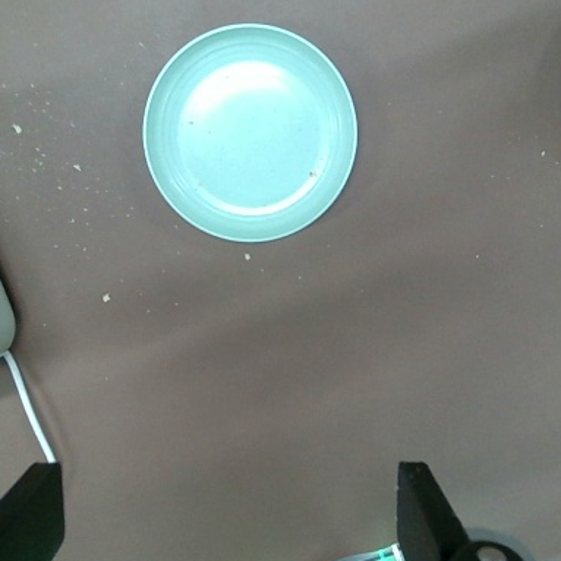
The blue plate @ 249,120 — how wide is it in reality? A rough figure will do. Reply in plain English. Around 8 inches, I'd say.
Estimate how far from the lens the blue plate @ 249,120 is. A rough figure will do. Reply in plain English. 21 inches.
